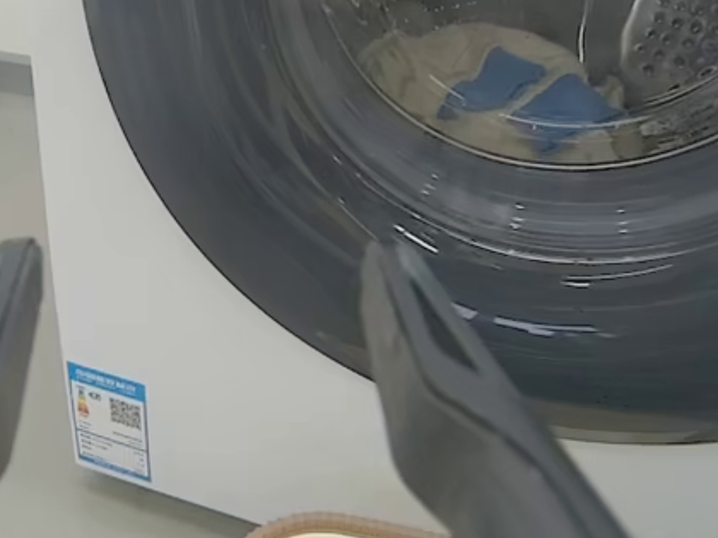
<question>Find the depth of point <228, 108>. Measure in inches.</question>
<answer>17.2 inches</answer>
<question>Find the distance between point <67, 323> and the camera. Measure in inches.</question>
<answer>23.2 inches</answer>
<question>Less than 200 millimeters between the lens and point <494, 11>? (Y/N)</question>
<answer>N</answer>
